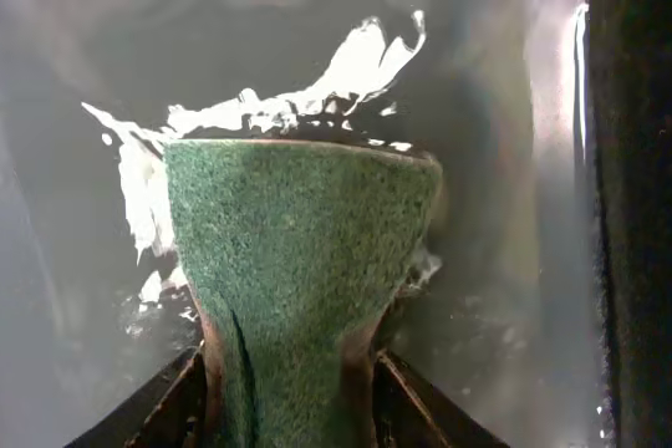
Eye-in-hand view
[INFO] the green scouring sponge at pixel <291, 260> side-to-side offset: right: 0.001 meters
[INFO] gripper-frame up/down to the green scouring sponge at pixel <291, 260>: up: 0.032 meters
